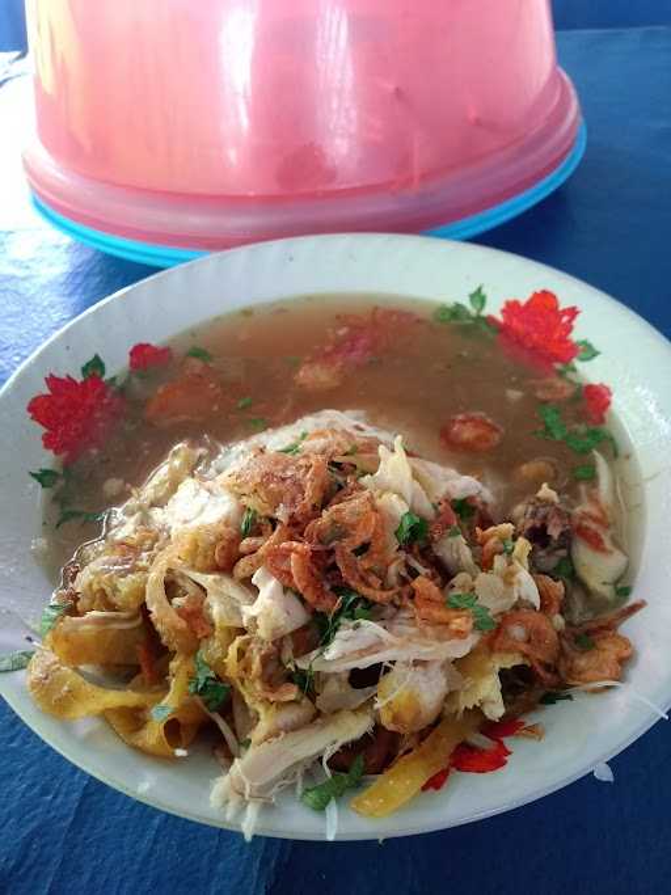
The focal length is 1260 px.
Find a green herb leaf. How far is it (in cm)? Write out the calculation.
Pixel: (333, 786)
Edge pixels: (304, 803), (362, 767)
Apparent size = √((362 − 304)² + (803 − 767)²) = 68 px
Physical size ≈ 2.0 cm
Depth = focal length × physical size / apparent size = 1260 × 2.0 / 68 = 37.1 cm
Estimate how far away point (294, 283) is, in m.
0.551
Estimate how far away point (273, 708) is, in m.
0.380
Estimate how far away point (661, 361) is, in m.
0.462
